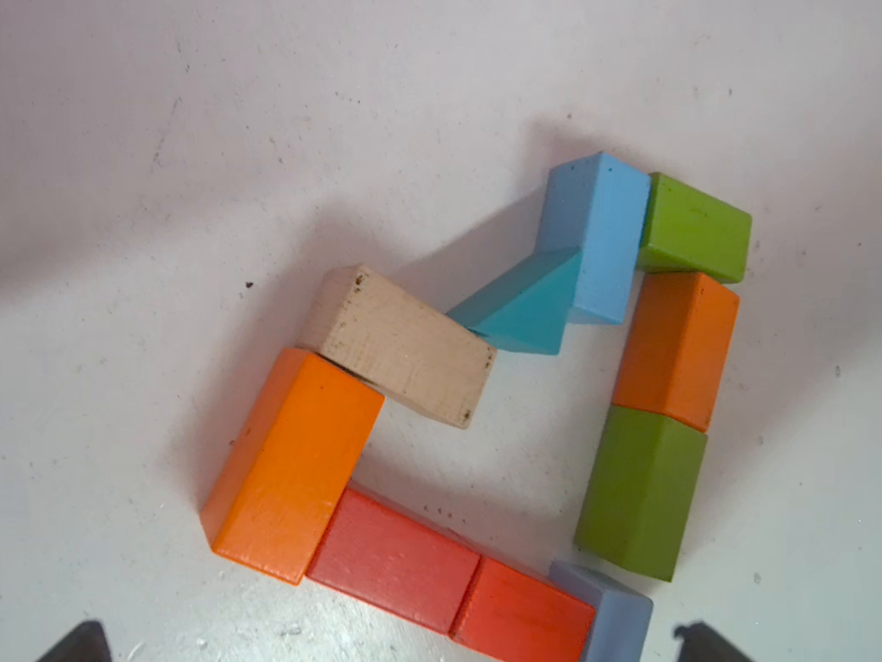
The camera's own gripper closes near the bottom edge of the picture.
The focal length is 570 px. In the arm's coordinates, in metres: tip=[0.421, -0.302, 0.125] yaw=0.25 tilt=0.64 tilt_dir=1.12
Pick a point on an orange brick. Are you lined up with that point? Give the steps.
Orange brick: at (677, 350)
Going straight down, the gripper lands at: (268, 520)
Gap right in the image: about 0.172 m
Gap up in the image: about 0.044 m
Image right, in the arm's axes = (cos(yaw), sin(yaw)) = (cos(0.25), sin(0.25)) = (0.969, 0.247)
Image up, in the arm's axes = (-sin(yaw), cos(yaw)) = (-0.247, 0.969)
Move = gap right * image right + gap up * image up = 0.172 * (0.969, 0.247) + 0.044 * (-0.247, 0.969) = (0.156, 0.085) m
Goal = tip + move = (0.421, -0.302) + (0.156, 0.085) = (0.577, -0.217) m
Length of the move = sqrt(0.156^2 + 0.085^2) = 0.178 m
Lined up (within 0.02 m)? 0.178 >= 0.02, so no
